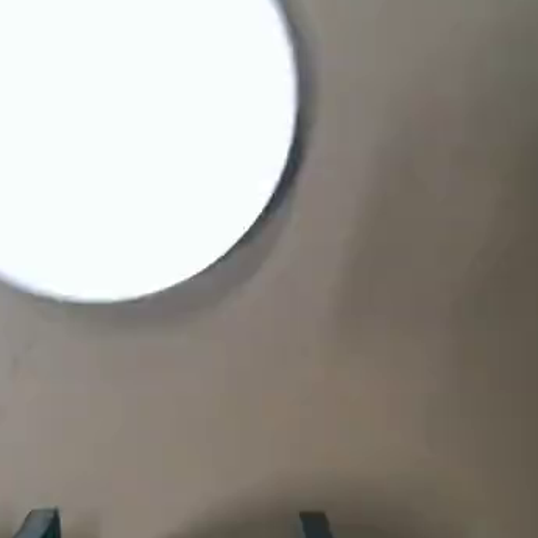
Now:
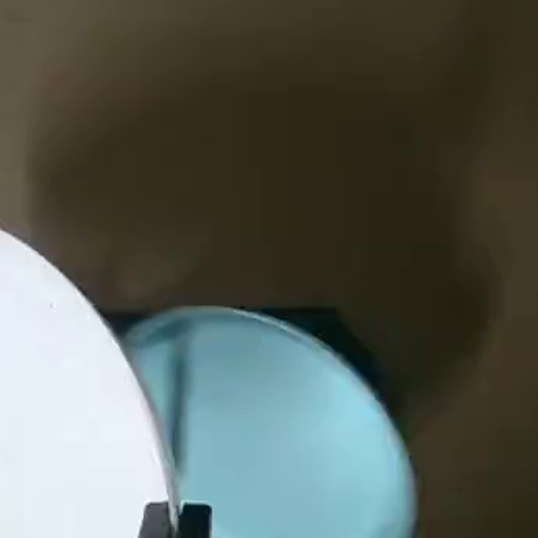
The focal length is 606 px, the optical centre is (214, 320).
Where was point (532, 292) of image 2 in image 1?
out of view
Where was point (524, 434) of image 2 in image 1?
out of view
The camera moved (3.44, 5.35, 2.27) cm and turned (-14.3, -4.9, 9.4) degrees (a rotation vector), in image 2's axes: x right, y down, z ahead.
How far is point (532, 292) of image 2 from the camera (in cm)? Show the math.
In image 1: out of view, so can't triangulate
Depth by eye ≈ 40.8 cm
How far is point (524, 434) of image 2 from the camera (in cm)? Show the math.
In image 1: out of view, so can't triangulate
Depth by eye ≈ 47.1 cm
